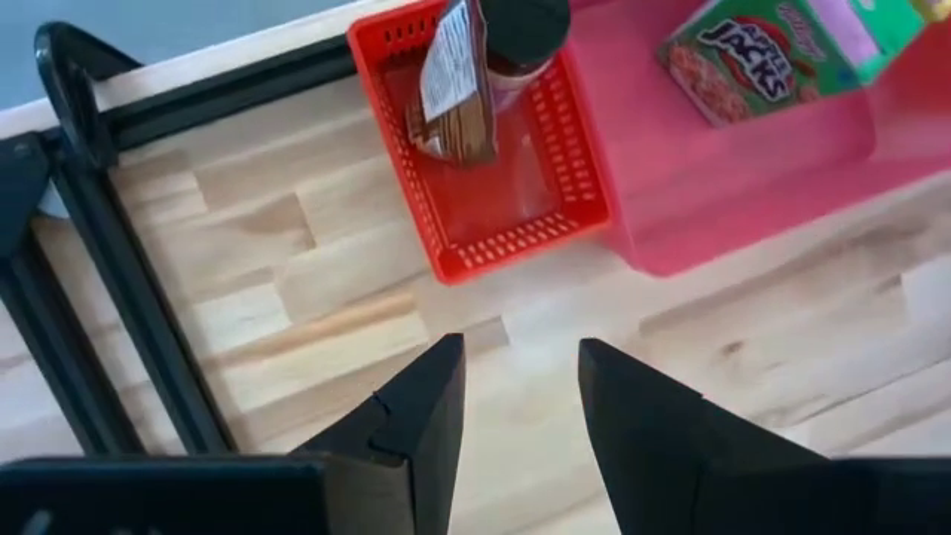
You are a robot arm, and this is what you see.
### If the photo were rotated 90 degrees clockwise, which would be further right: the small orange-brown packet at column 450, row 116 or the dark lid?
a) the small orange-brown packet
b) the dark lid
b

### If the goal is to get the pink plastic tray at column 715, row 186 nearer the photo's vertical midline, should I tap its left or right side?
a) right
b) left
a

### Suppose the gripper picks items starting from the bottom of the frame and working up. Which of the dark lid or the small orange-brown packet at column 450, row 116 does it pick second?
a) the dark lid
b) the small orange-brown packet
a

